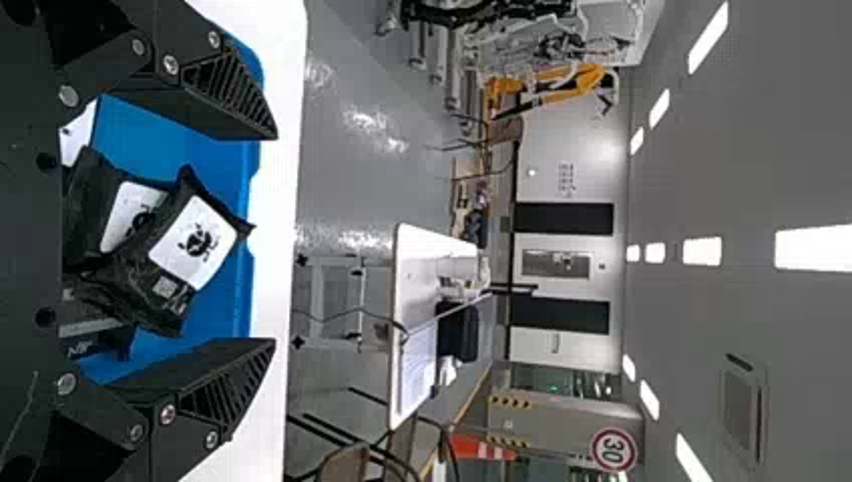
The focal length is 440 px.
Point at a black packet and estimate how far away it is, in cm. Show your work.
Location: (161, 266)
Edge pixels: (119, 317), (223, 205)
Apparent span = √((223 - 119)² + (317 - 205)²) = 153 px
True span ≈ 12.2 cm
Depth = focal length · true span / apparent span = 440 · 12.2 / 153 = 35.1 cm
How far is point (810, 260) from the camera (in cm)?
275.0
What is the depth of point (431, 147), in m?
3.991
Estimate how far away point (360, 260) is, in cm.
139.1
